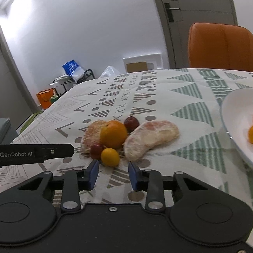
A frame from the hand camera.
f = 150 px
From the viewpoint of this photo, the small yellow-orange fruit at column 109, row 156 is 18.8 cm away.
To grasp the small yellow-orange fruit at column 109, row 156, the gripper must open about 2.6 cm.
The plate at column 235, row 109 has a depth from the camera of 16.7 cm.
